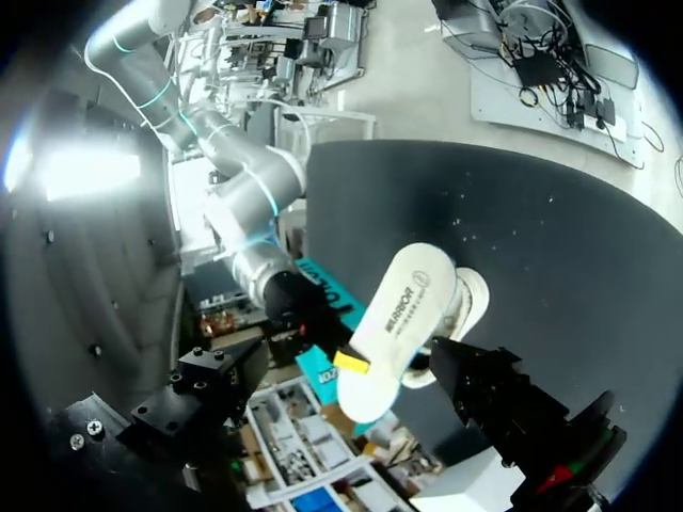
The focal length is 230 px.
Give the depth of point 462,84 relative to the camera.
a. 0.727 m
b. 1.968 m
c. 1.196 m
a. 0.727 m
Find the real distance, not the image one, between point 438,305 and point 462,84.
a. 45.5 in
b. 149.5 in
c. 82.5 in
a. 45.5 in
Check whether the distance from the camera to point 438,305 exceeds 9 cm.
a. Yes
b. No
a. Yes
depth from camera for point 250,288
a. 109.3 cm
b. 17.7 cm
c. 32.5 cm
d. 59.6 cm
c. 32.5 cm
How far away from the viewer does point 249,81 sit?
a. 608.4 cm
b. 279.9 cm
b. 279.9 cm
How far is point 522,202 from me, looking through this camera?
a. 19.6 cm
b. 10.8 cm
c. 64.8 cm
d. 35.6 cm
a. 19.6 cm
